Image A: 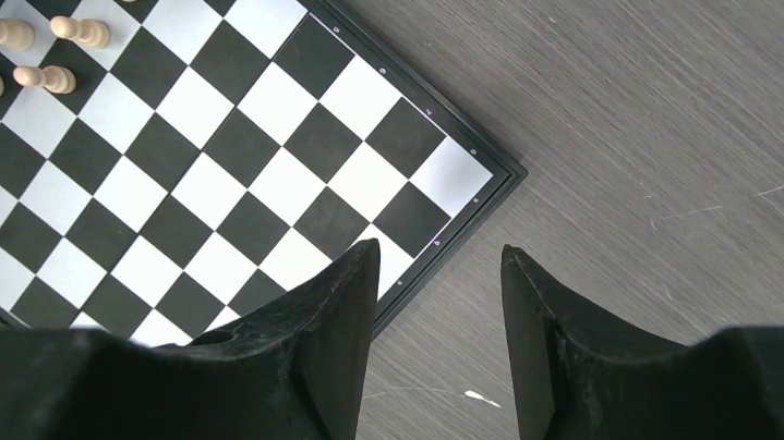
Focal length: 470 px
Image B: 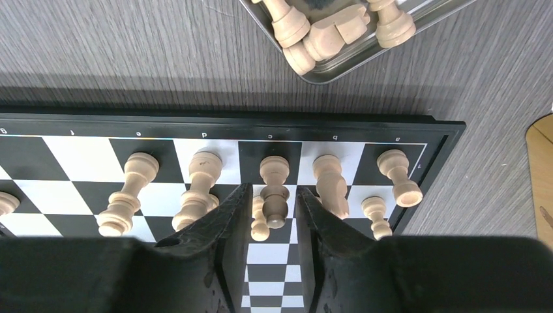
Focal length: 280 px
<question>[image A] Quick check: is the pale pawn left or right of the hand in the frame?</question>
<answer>left</answer>
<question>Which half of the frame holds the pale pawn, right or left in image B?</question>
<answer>right</answer>
